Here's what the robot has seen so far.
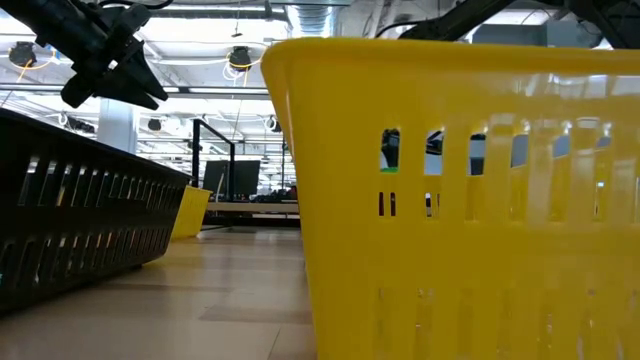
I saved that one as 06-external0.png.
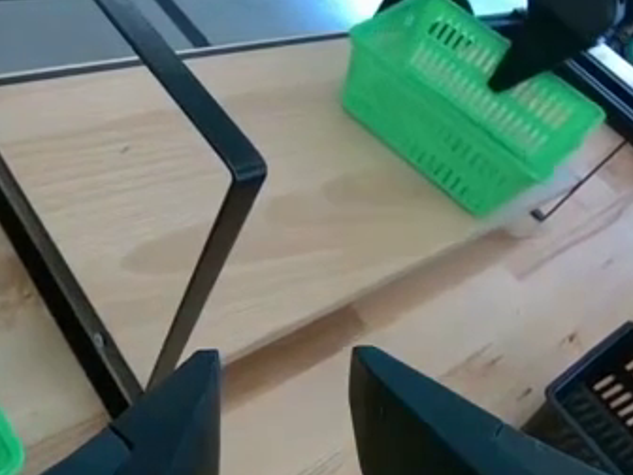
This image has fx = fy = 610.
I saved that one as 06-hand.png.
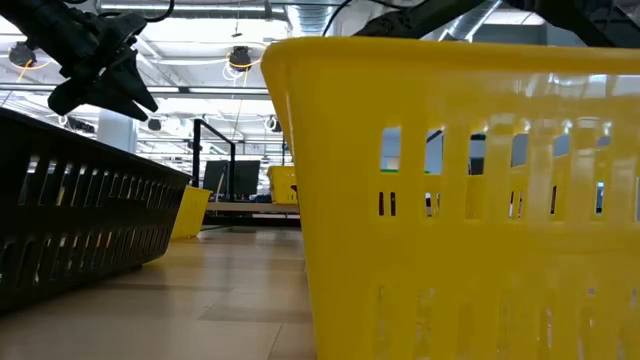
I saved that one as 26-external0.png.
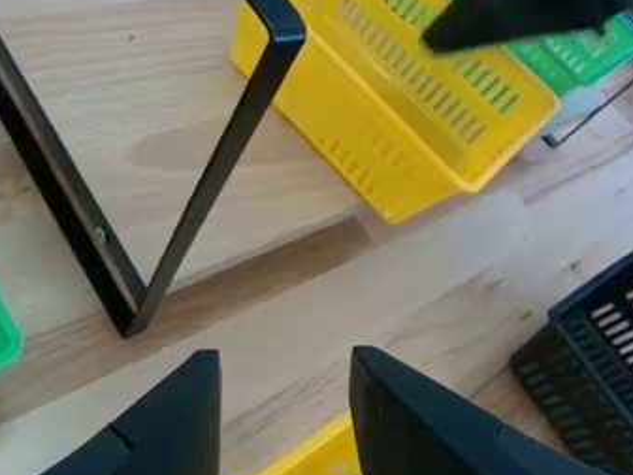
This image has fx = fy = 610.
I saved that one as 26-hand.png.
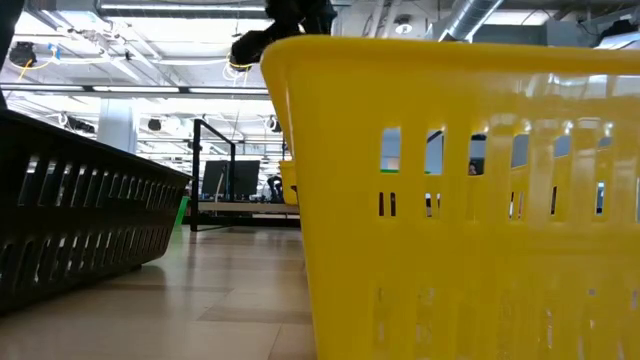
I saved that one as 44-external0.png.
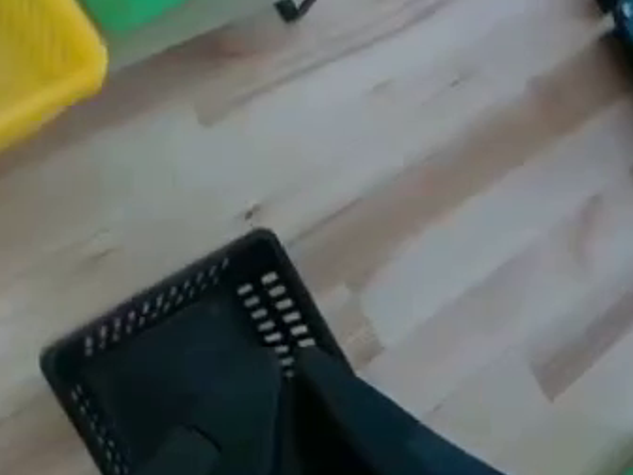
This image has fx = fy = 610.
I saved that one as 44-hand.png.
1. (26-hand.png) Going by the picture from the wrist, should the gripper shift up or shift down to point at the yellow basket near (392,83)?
up
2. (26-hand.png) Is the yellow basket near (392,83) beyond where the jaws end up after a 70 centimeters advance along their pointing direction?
nope
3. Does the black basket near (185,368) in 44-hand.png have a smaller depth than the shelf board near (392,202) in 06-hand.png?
yep
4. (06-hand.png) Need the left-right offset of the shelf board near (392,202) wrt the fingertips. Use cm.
9.3 to the right
